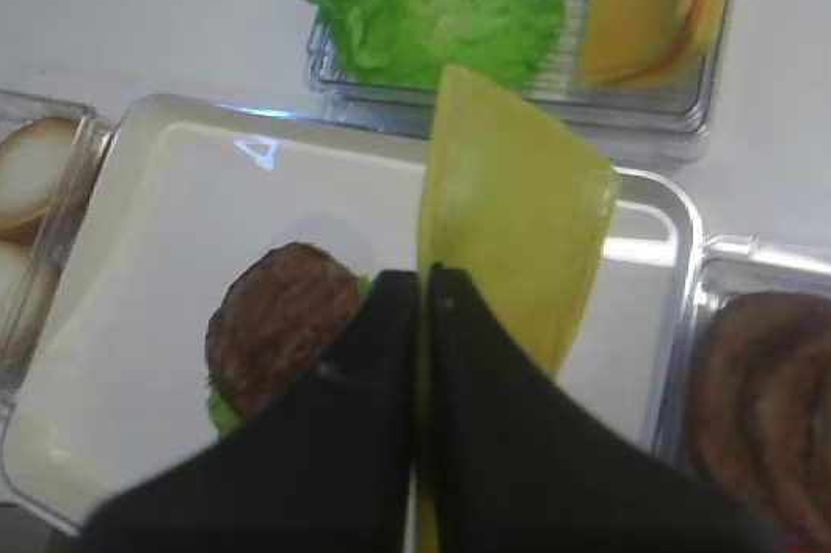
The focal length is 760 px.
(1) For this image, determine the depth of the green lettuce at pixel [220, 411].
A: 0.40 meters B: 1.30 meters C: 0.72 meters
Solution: A
